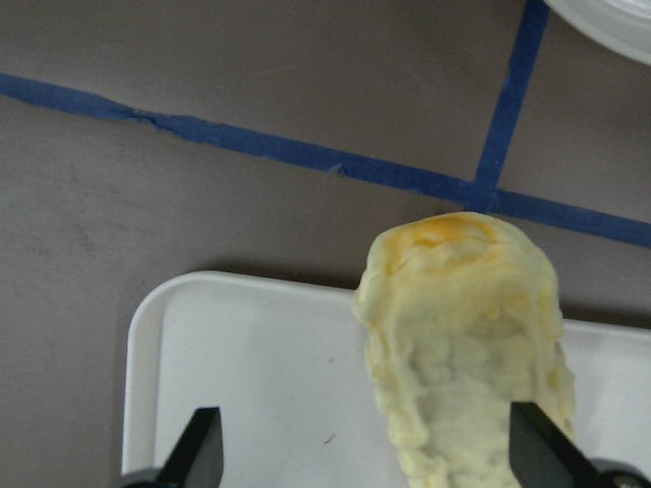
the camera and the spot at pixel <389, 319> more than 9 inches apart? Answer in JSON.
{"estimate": false}
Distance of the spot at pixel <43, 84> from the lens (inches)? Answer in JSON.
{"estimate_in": 7.6}
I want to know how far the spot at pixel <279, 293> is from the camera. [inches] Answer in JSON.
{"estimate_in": 8.2}
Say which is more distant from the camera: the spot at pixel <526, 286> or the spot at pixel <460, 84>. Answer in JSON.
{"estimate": "spot at pixel <460, 84>"}
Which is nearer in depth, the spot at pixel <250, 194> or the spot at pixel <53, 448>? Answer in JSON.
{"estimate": "spot at pixel <250, 194>"}
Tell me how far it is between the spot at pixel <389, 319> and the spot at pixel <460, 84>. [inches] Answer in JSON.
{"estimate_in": 3.9}
